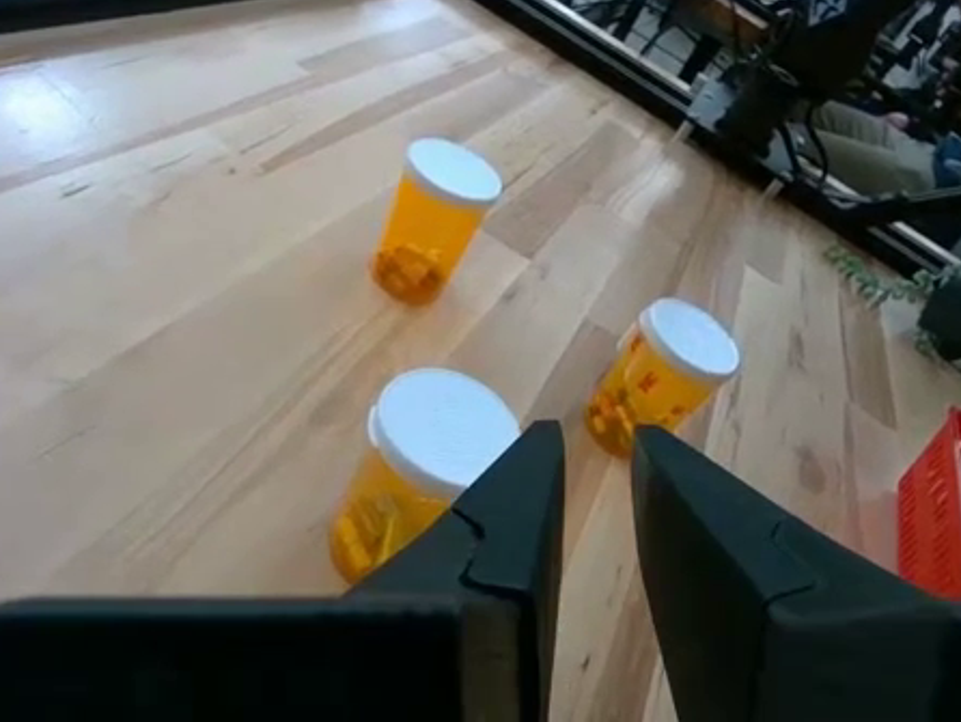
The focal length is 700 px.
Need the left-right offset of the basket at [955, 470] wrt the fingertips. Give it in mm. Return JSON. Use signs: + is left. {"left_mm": -199}
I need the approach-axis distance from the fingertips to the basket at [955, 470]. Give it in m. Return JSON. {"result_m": 0.211}
